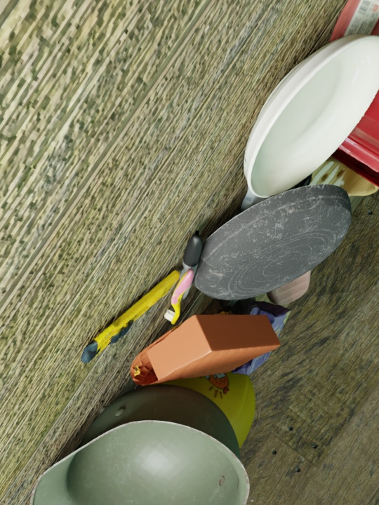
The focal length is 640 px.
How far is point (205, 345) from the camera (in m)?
0.75
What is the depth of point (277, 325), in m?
0.93
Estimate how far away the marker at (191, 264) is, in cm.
67.4
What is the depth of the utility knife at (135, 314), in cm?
59.5
